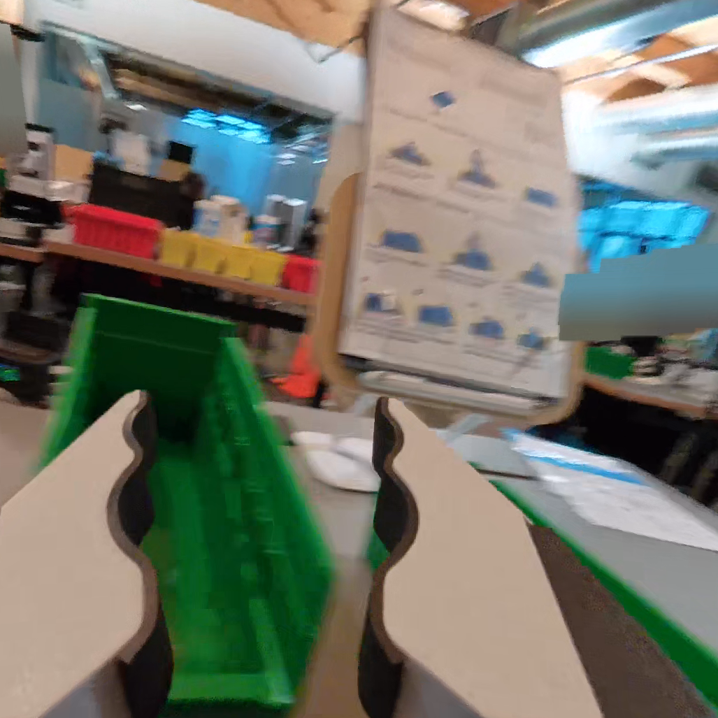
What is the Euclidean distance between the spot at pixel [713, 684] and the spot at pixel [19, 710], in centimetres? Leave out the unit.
38.1
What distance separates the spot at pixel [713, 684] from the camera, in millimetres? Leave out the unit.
319
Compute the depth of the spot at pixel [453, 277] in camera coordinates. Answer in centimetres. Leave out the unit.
67.0
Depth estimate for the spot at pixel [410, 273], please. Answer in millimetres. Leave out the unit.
648
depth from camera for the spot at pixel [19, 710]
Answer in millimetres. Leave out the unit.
52
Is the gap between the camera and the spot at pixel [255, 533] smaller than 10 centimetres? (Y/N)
N
